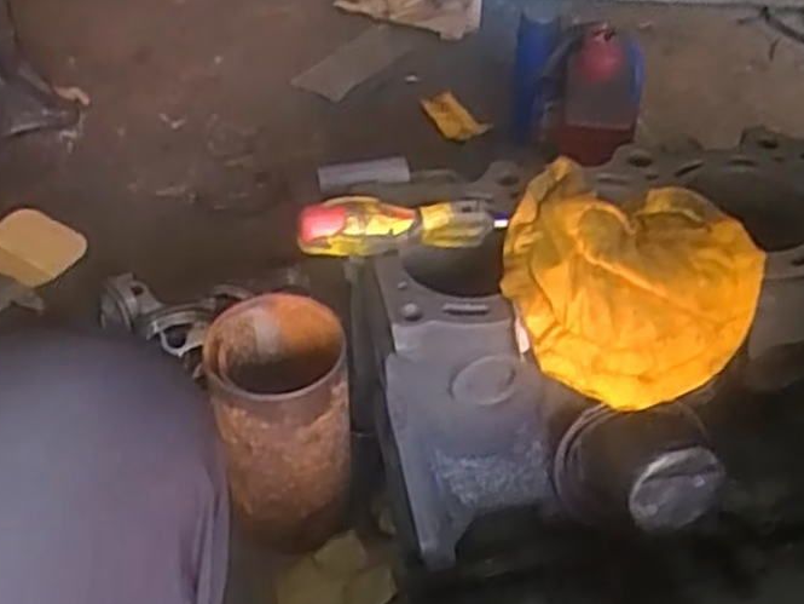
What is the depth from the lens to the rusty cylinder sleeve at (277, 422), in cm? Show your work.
Edge pixels: (270, 292), (290, 552)
Physical size across the line of sight ≈ 19.5 cm
Size in pixels = √((290 - 270)² + (552 - 292)²) = 261 px
Focal length ≈ 960 px
Depth = focal length × physical size / size in pixels = 960 × 19.5 / 261 = 71.7 cm
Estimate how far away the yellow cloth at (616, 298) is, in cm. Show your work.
Edge pixels: (501, 257), (753, 322)
Physical size across the line of sight ≈ 15.8 cm
Size in pixels = √((753 - 501)² + (322 - 257)²) = 260 px
Depth = focal length × physical size / size in pixels = 960 × 15.8 / 260 = 58.3 cm
